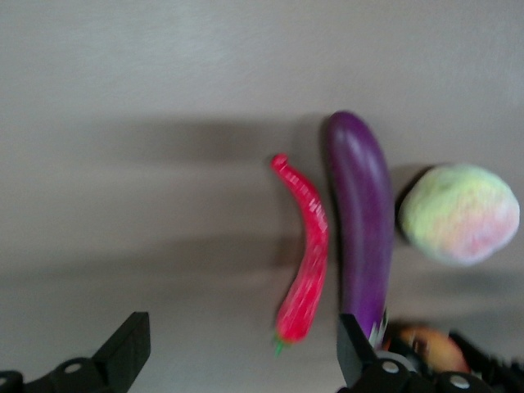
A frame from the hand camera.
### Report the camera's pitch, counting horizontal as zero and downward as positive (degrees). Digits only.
69

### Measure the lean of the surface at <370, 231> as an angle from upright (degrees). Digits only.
81

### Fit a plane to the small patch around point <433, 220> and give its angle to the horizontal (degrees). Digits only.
63

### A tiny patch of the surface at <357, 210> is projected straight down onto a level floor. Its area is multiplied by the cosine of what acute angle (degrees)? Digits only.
32

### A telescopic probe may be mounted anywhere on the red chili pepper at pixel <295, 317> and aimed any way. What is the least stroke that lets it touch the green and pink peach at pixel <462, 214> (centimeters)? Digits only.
6

